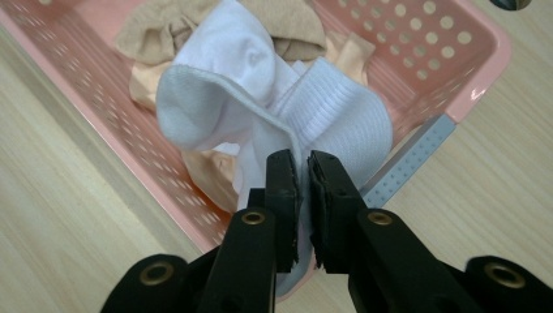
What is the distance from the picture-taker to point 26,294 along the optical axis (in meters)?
0.204

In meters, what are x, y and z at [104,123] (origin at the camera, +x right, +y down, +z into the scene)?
(-0.090, -0.017, 0.149)

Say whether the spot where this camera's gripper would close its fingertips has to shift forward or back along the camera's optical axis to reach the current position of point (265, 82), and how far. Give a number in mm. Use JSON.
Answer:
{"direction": "forward", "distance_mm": 86}

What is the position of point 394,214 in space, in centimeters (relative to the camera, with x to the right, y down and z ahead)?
(3.0, 1.5, 7.1)

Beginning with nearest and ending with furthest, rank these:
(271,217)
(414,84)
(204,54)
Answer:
(271,217), (204,54), (414,84)

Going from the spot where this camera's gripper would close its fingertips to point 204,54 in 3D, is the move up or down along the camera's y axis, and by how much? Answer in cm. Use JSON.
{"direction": "up", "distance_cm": 7.9}

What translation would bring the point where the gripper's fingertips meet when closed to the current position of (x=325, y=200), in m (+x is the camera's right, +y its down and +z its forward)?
(0.005, 0.006, -0.034)

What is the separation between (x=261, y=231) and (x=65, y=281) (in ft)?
0.719

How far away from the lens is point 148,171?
5.68 inches

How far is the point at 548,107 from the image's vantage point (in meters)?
0.251

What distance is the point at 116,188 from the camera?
22.1 centimetres

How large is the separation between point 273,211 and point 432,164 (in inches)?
8.15

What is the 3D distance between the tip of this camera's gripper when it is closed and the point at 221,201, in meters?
0.111

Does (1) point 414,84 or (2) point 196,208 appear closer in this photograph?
(2) point 196,208

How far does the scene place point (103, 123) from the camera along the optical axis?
0.485 feet

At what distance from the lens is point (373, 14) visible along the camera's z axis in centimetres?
22.2

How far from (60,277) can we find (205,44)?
200 millimetres

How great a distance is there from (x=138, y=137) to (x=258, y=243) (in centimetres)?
15.7

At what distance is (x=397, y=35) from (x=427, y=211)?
14.2 centimetres

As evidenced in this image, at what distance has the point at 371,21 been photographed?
22.9cm

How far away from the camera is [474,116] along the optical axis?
0.809ft

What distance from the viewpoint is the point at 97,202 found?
8.58 inches

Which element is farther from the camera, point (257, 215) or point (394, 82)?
point (394, 82)

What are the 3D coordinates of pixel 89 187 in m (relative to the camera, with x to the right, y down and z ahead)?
(-0.146, 0.024, 0.220)

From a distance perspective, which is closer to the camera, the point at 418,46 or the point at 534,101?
the point at 418,46

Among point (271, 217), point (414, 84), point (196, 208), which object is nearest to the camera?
point (271, 217)

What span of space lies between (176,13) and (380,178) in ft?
0.676
